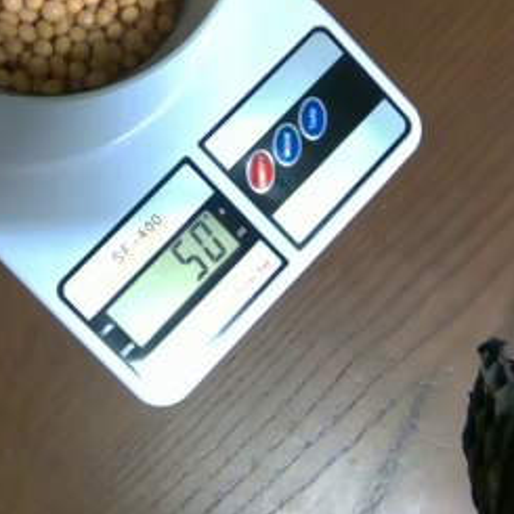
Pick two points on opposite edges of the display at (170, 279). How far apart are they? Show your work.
True size ≈ 5.2 cm
Edge pixels: (121, 329), (224, 227)
Size in the image = √((224 − 121)² + (329 − 227)²) = 145 px
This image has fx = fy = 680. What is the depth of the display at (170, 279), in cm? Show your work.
Depth = focal length × true size / size in the image = 680 × 5.2 / 145 = 24.4 cm
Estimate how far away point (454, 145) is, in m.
0.28
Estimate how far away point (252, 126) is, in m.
0.26
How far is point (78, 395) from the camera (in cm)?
25.5
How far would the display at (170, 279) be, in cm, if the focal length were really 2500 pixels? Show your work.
Depth = focal length × true size / size in the image = 2500 × 5.2 / 145 = 89.7 cm
